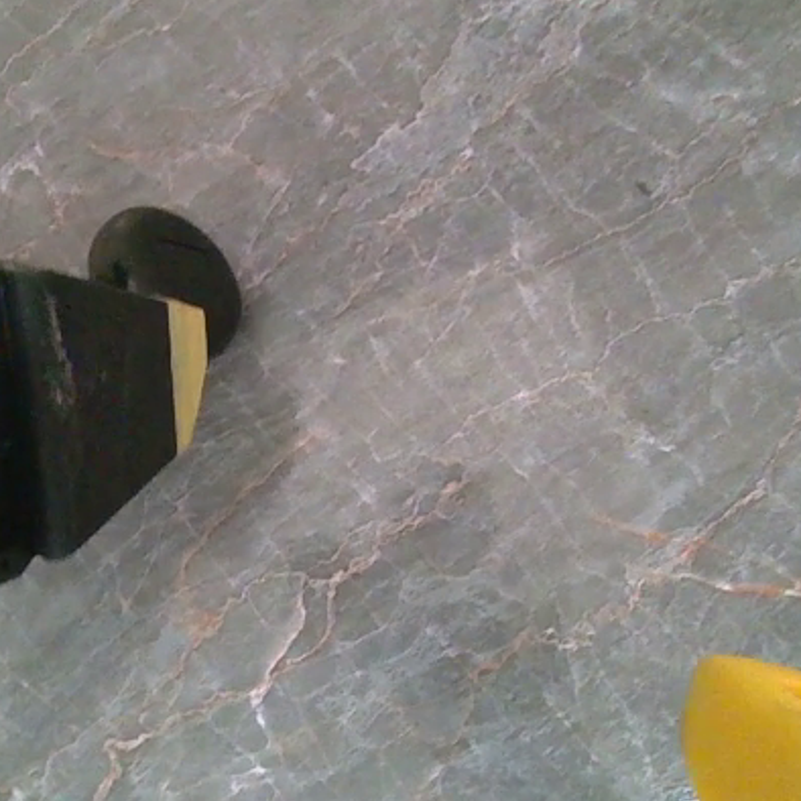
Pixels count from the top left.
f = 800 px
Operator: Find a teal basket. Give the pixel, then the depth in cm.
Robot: I can't spot any teal basket.
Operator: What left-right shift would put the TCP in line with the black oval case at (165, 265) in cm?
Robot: Roughly 4.2 centimetres to the left.
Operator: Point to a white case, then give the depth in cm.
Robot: I can't tell, because I don't see any white case.
